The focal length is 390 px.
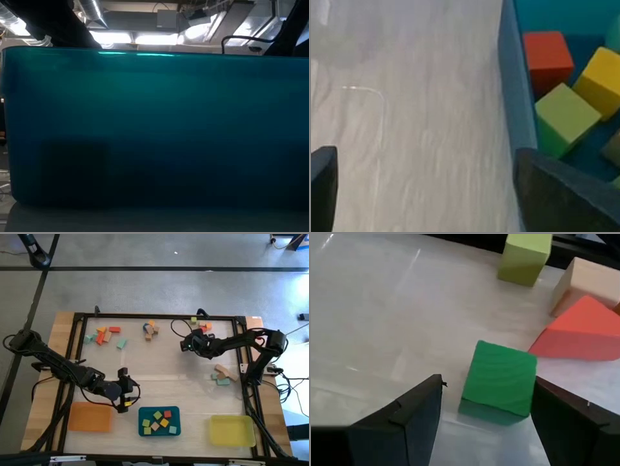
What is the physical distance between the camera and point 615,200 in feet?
0.264

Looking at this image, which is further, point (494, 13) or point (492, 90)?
point (494, 13)

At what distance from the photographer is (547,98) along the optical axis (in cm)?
24.7

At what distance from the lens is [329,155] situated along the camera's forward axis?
93 millimetres

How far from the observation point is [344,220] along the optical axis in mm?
226

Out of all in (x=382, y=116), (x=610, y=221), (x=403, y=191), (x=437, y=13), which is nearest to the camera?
(x=610, y=221)

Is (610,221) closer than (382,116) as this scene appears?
Yes

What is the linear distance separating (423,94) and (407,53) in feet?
0.128

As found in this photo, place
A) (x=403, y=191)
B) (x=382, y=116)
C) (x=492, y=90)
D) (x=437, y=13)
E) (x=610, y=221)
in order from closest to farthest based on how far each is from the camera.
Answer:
(x=610, y=221), (x=403, y=191), (x=382, y=116), (x=492, y=90), (x=437, y=13)

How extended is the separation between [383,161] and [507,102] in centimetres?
9.2

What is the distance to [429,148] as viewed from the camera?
259mm

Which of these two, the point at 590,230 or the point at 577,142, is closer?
the point at 590,230

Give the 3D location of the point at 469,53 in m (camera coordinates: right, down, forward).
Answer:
(0.002, -0.048, 0.304)

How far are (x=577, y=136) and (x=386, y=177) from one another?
0.115m

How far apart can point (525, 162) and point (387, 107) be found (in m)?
0.182

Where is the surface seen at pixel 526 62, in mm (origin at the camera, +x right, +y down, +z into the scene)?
(31, -28, 218)

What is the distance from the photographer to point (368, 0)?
0.319m

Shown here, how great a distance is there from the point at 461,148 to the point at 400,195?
0.051 m

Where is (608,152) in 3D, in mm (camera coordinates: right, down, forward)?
(84, 22, 262)

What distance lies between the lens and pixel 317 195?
8.1 cm

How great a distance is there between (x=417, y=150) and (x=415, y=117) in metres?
0.025

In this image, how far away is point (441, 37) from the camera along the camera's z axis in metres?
0.308

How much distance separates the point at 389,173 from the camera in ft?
0.806
